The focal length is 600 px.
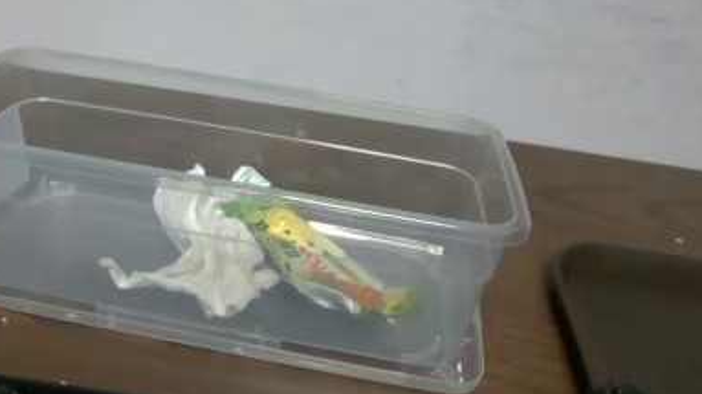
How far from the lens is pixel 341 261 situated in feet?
0.977

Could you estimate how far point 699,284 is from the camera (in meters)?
0.446

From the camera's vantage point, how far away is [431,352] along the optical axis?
1.081ft

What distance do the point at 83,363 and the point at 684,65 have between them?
1.881 ft

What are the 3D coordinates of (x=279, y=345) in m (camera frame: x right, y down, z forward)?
(-0.040, 0.082, 0.325)

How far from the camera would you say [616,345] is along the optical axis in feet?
1.238

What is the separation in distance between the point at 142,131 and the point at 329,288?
0.183 metres

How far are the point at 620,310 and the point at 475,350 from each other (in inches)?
4.98

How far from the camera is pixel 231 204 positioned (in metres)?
0.284

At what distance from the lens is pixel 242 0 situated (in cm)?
55.9

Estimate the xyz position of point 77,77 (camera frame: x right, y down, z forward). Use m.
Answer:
(-0.181, -0.079, 0.382)

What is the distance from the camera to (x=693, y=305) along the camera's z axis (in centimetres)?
42.7

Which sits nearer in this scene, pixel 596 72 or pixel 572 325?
pixel 572 325

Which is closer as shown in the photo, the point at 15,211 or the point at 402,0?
the point at 15,211

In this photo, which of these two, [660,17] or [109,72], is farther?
[660,17]

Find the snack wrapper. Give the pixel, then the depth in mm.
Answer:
(308, 255), 298 mm

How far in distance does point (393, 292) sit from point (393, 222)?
0.047 m

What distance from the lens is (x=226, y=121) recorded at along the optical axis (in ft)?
1.301
